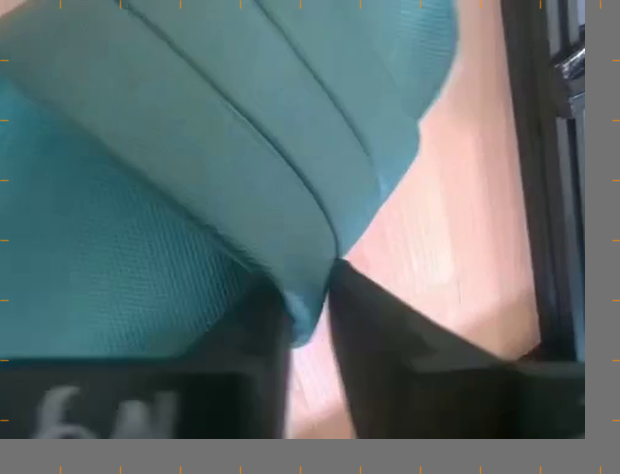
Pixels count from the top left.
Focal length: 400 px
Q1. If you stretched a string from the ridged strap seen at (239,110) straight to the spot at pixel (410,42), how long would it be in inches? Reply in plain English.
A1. My estimate is 3.2 in.

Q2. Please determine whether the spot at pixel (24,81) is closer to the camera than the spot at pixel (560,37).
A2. yes

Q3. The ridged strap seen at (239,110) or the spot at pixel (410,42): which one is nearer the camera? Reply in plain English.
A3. The ridged strap seen at (239,110) is closer to the camera.

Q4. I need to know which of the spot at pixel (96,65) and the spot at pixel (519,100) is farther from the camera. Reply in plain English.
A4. Probably the spot at pixel (519,100).

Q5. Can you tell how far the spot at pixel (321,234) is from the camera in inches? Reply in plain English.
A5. Close to 4.3 in.

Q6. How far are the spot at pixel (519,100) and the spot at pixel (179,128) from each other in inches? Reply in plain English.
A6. It comes to 6.6 in.

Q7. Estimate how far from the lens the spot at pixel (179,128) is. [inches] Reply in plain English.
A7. Somewhere near 3.7 in.

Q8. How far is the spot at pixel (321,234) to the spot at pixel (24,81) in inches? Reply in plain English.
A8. They're about 3.2 in apart.

